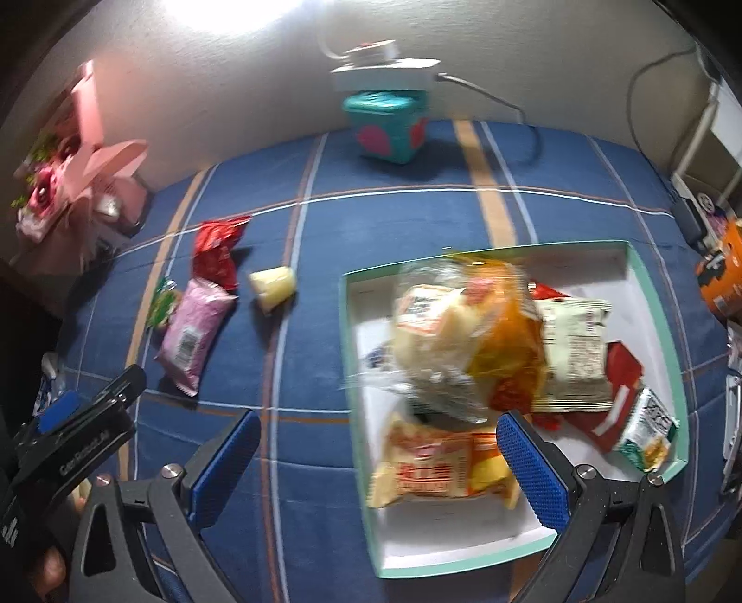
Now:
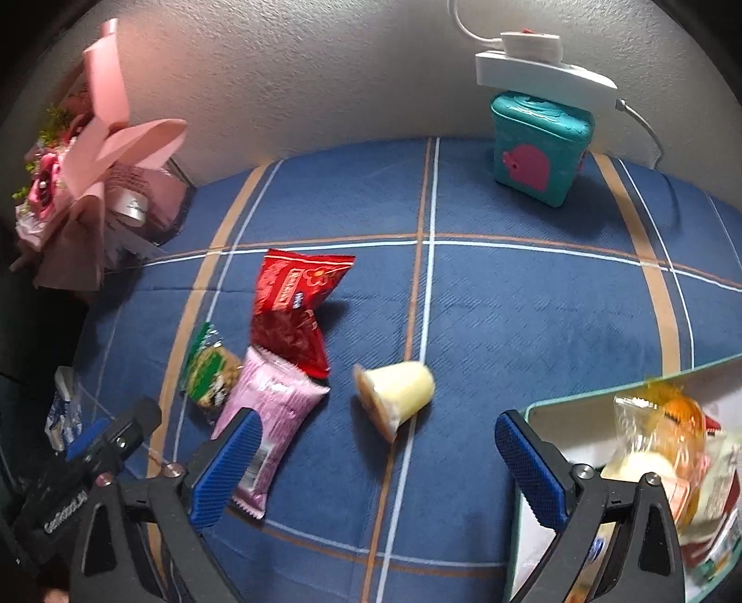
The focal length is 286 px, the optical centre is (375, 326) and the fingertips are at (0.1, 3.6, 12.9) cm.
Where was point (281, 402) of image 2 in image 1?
[206, 303]
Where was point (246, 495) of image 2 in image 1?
[183, 376]
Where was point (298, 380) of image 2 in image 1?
[219, 292]
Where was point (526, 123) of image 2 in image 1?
[361, 110]
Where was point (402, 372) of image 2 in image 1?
[271, 272]
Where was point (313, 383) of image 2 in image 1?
[228, 294]
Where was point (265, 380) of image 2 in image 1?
[197, 293]
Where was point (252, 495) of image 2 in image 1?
[187, 374]
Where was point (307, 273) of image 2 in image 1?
[223, 228]
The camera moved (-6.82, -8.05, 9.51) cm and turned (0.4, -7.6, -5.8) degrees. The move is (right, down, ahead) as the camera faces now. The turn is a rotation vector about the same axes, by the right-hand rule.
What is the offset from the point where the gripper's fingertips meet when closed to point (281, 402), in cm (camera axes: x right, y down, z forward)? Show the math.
In image 1: (206, 303)
Lens distortion: too large to triangulate
Estimated depth: about 16.1 cm
Right of the camera: about -5.7 cm
Down from the camera: about 4.6 cm
From the fingertips = (right, down, depth) - fingertips = (-5.7, 4.6, 16.1) - (0.1, 3.6, 12.9) = (-5.8, 1.0, 3.2) cm
Between the fingers? no
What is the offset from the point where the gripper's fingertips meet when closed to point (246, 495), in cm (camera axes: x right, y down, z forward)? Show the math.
In image 1: (183, 376)
Lens distortion: too large to triangulate
Estimated depth: about 15.1 cm
Right of the camera: about -8.6 cm
Down from the camera: about 11.2 cm
From the fingertips = (right, down, depth) - fingertips = (-8.6, 11.2, 15.1) - (0.1, 3.6, 12.9) = (-8.7, 7.6, 2.2) cm
Between the fingers? no
